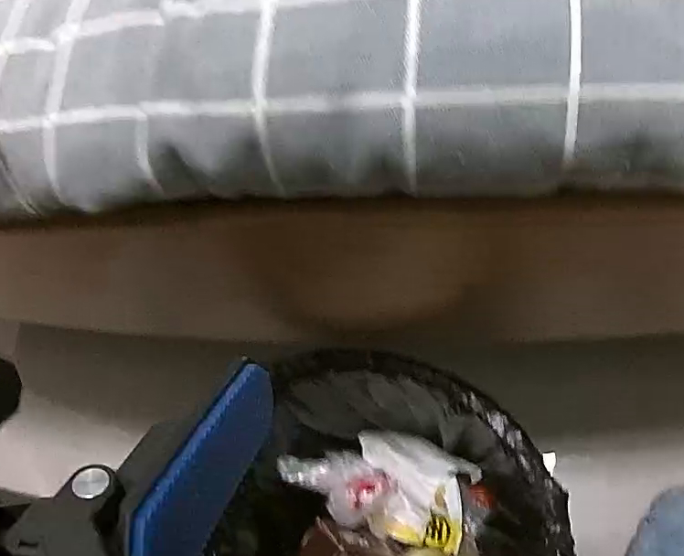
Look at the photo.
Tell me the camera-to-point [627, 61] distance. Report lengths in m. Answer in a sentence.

From the viewpoint of this photo, point [627, 61] is 0.146 metres away.

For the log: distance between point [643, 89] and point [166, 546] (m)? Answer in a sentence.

The 3D distance between point [643, 89] and point [166, 546] comes to 0.170 metres.

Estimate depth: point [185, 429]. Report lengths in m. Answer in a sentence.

Measured from the camera, point [185, 429] is 0.098 metres away.

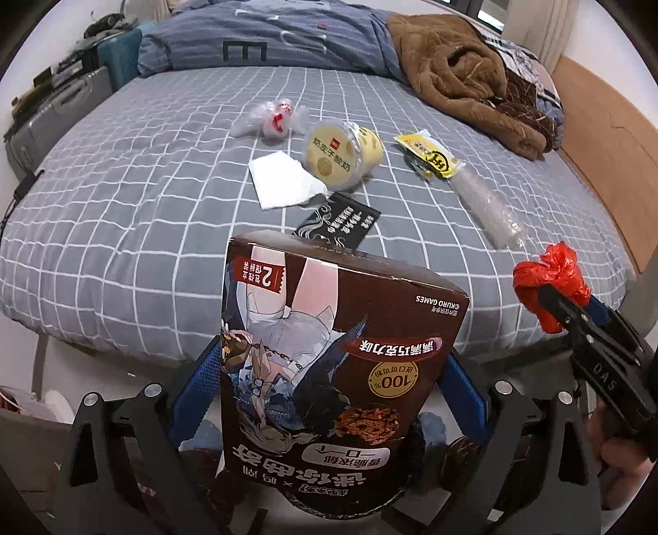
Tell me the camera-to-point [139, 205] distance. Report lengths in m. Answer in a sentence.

From the viewpoint of this photo, point [139, 205] is 0.240 metres away.

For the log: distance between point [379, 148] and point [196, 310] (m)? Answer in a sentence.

The 3D distance between point [379, 148] and point [196, 310] comes to 0.274 metres.

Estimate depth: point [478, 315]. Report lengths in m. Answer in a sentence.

Measured from the camera, point [478, 315] is 0.235 metres away.

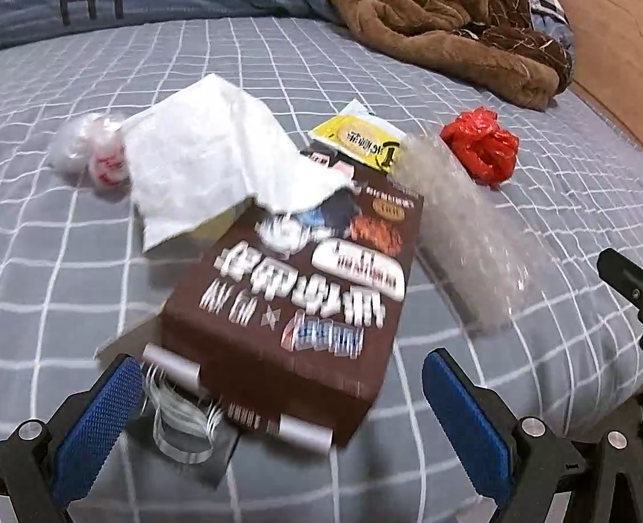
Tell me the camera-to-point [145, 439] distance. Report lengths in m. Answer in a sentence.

From the viewpoint of this photo, point [145, 439] is 0.131 metres away.

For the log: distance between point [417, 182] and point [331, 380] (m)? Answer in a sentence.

The 3D distance between point [417, 182] and point [331, 380] comes to 0.159 metres.

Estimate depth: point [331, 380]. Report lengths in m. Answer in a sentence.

Measured from the camera, point [331, 380] is 0.117 metres away.

